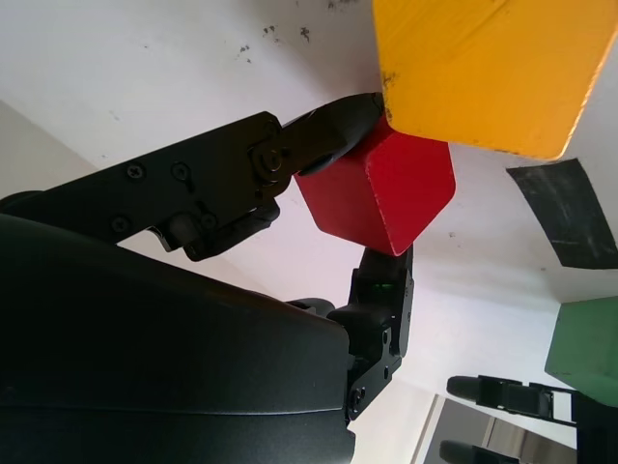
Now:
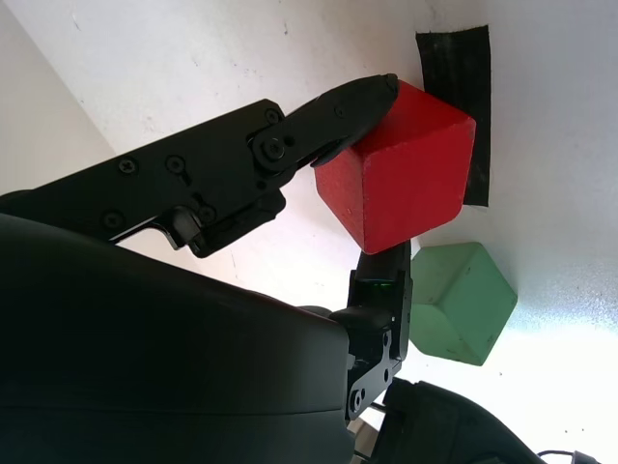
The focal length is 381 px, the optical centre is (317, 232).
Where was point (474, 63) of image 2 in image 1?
[572, 181]
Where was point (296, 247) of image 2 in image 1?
[425, 311]
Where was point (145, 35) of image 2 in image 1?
hidden
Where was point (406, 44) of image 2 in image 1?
[498, 176]
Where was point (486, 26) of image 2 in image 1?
[575, 159]
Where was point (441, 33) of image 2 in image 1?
[531, 166]
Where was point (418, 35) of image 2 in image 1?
[509, 169]
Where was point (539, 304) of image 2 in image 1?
out of view
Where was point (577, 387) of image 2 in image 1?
out of view
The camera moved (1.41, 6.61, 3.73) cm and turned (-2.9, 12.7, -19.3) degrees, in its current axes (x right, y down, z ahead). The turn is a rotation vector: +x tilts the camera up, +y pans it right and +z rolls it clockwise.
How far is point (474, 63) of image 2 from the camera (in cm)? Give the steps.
In image 1: (572, 181)
Lens distortion: small
With the camera's turn undone = (572, 181) rotated by (2.9, -12.7, 19.3) degrees = (471, 233)
Shift in y = 233 − 63 = 170 px
Pixels from centre = 233 − 232 = 1 px
Depth = (focal length × move down − pixels from centre × move ahead) ÷ shift = (381 × 6.61 − 1 × 3.73) ÷ 170 = (2518.41 − 3.73) ÷ 170 = 2514.68 ÷ 170 = 14.8 cm
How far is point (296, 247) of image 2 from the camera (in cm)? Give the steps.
In image 1: (425, 311)
Lens distortion: small
With the camera's turn undone = (425, 311) rotated by (2.9, -12.7, 19.3) degrees = (311, 305)
Shift in y = 305 − 247 = 58 px
Pixels from centre = 305 − 232 = 73 px
Depth = (focal length × move down − pixels from centre × move ahead) ÷ shift = (381 × 6.61 − 73 × 3.73) ÷ 58 = (2518.41 − 272.29) ÷ 58 = 2246.12 ÷ 58 = 38.7 cm
